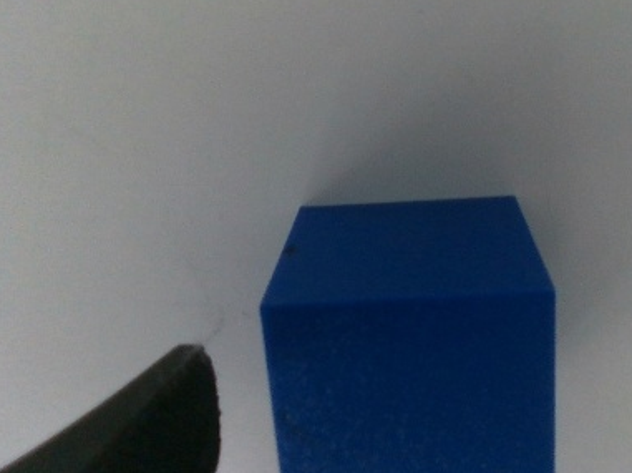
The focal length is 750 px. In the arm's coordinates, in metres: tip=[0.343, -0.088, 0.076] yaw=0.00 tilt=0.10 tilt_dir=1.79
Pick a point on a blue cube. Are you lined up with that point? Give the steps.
Blue cube: pixel (412, 342)
Going straight down, the gripper lands at: (447, 345)
Gap right in the picture ~ -0.006 m
Gap up in the picture ~ 0.000 m
Picture right, in the arm's axes = (cos(yaw), sin(yaw)) = (cos(0.00), sin(0.00)) = (1.000, 0.000)
Picture up, in the arm's axes = (-sin(yaw), cos(yaw)) = (0.000, 1.000)
Move = gap right * picture right + gap up * picture up = -0.006 * (1.000, 0.000) + 0.000 * (0.000, 1.000) = (-0.006, 0.000) m
New position = tip + move = (0.343, -0.088) + (-0.006, 0.000) = (0.337, -0.088) m
Distance to move = sqrt((-0.006)**2 + 0.000**2) = 0.006 m
Lined up (within 0.02 m)? 0.006 < 0.02, so yes
